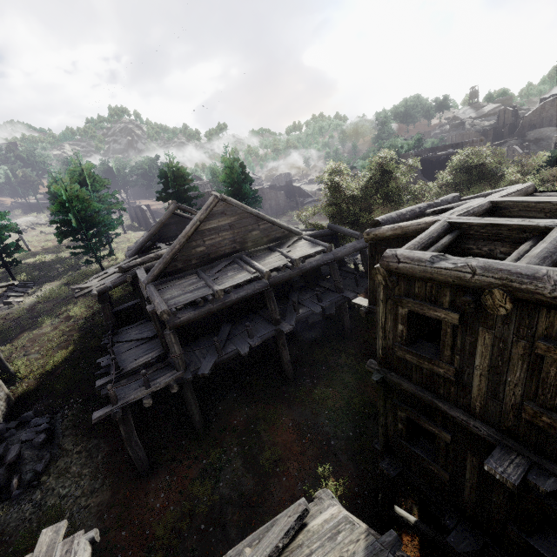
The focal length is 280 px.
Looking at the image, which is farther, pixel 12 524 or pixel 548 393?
pixel 12 524

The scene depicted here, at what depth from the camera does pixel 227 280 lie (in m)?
12.2

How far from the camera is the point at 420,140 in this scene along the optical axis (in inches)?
1393

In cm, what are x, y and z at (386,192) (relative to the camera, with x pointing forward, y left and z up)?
(1903, -740, 586)

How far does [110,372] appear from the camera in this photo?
1274 cm

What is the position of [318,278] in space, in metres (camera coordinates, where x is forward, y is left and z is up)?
(16.95, -2.41, -0.03)

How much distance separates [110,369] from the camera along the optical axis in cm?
1288

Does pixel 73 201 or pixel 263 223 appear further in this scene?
pixel 73 201

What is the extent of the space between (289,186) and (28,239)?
5336 centimetres

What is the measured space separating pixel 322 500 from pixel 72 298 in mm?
26613

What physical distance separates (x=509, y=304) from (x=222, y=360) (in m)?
9.99

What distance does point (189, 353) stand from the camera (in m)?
12.3

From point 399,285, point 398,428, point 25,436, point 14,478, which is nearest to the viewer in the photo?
point 399,285

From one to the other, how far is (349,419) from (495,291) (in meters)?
9.63

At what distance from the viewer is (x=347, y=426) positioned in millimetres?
11633

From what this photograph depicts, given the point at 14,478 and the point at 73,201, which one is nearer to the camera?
the point at 14,478

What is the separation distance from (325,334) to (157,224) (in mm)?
14324

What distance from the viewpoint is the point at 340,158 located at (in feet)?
200

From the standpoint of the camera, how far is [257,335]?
41.3ft

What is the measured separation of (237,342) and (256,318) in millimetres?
2029

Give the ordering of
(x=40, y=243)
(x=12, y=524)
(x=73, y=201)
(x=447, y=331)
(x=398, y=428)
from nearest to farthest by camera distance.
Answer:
1. (x=447, y=331)
2. (x=398, y=428)
3. (x=12, y=524)
4. (x=73, y=201)
5. (x=40, y=243)

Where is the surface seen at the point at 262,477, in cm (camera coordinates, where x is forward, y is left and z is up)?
(1040, 60, -743)

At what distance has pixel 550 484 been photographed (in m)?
4.08
